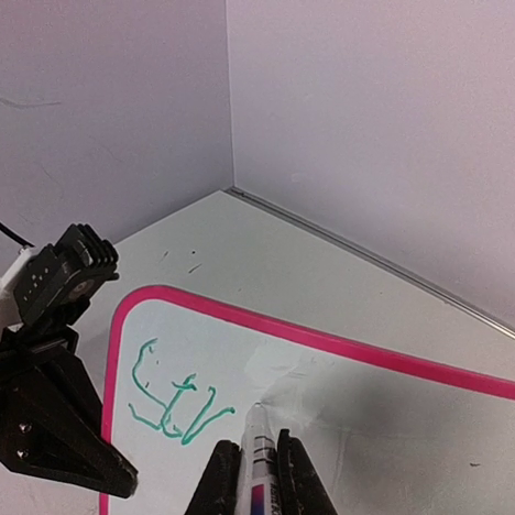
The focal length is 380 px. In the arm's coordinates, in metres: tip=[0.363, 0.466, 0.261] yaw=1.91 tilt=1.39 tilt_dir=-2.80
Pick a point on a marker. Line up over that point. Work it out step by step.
Marker: pixel (258, 506)
Where the gripper would land: (264, 454)
Offset right in the picture ≈ -0.001 m
Offset up in the picture ≈ -0.022 m
Picture right, in the arm's axes = (cos(yaw), sin(yaw)) = (cos(1.91), sin(1.91)) = (-0.333, 0.943)
Picture up, in the arm's axes = (-sin(yaw), cos(yaw)) = (-0.943, -0.333)
Move = offset right × picture right + offset up × picture up = -0.001 × (-0.333, 0.943) + (-0.022) × (-0.943, -0.333) = (0.021, 0.006) m
New position = tip + move = (0.363, 0.466) + (0.021, 0.006) = (0.384, 0.472) m
Distance to move = √(0.021² + 0.006²) = 0.022 m
Lined up to begin with (within 0.02 m)? 0.022 ≥ 0.02, so no
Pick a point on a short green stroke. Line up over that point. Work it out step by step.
Short green stroke: pixel (170, 429)
Where the gripper would land: (264, 454)
Offset right in the picture ≈ -0.043 m
Offset up in the picture ≈ 0.038 m
Picture right, in the arm's axes = (cos(yaw), sin(yaw)) = (cos(1.91), sin(1.91)) = (-0.333, 0.943)
Picture up, in the arm's axes = (-sin(yaw), cos(yaw)) = (-0.943, -0.333)
Move = offset right × picture right + offset up × picture up = -0.043 × (-0.333, 0.943) + 0.038 × (-0.943, -0.333) = (-0.022, -0.053) m
New position = tip + move = (0.363, 0.466) + (-0.022, -0.053) = (0.341, 0.413) m
Distance to move = √((-0.022)² + (-0.053)²) = 0.057 m
Lined up to begin with (within 0.02 m)? 0.057 ≥ 0.02, so no
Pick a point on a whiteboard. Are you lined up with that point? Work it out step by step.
Whiteboard: pixel (409, 437)
Where the gripper would land: (264, 454)
Offset right in the picture ≈ 0.056 m
Offset up in the picture ≈ 0.017 m
Picture right, in the arm's axes = (cos(yaw), sin(yaw)) = (cos(1.91), sin(1.91)) = (-0.333, 0.943)
Picture up, in the arm's axes = (-sin(yaw), cos(yaw)) = (-0.943, -0.333)
Move = offset right × picture right + offset up × picture up = 0.056 × (-0.333, 0.943) + 0.017 × (-0.943, -0.333) = (-0.035, 0.047) m
New position = tip + move = (0.363, 0.466) + (-0.035, 0.047) = (0.328, 0.513) m
Distance to move = √((-0.035)² + 0.047²) = 0.059 m
Lined up (within 0.02 m)? 0.059 ≥ 0.02, so no
